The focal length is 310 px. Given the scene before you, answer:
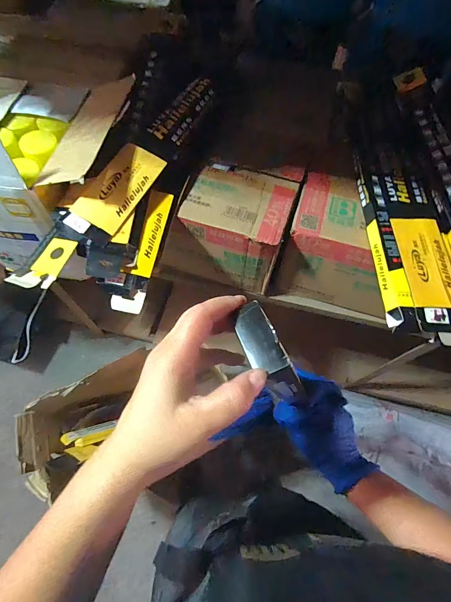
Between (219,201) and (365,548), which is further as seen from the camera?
(219,201)

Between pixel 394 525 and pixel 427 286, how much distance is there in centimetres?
32.7

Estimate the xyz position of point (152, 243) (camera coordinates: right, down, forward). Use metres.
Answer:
(-0.125, -0.098, 0.527)

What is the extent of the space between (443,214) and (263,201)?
313 millimetres

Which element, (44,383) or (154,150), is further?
(44,383)

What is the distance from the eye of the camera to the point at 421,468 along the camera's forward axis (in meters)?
1.008

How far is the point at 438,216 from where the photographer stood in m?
0.546

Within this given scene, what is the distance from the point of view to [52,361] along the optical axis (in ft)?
4.571

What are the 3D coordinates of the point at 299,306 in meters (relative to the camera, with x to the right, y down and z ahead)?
(0.175, 0.013, 0.732)

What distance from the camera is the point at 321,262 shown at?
2.015ft

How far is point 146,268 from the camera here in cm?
51.2

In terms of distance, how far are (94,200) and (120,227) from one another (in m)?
0.064

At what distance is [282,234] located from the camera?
1.817ft

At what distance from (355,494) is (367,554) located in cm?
13.3

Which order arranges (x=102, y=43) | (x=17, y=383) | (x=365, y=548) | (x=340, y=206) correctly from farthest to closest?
(x=17, y=383), (x=102, y=43), (x=340, y=206), (x=365, y=548)

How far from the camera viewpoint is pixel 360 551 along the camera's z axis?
25.0cm

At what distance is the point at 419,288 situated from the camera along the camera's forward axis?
47.4 centimetres

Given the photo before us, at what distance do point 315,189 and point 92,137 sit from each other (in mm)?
406

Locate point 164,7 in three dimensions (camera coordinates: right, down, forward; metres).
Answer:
(-0.138, -0.661, 0.700)

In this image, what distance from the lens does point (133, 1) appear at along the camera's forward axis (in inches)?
28.61

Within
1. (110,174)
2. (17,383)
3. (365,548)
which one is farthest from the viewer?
(17,383)

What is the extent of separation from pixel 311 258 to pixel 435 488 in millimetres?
936

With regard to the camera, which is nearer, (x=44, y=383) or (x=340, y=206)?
(x=340, y=206)
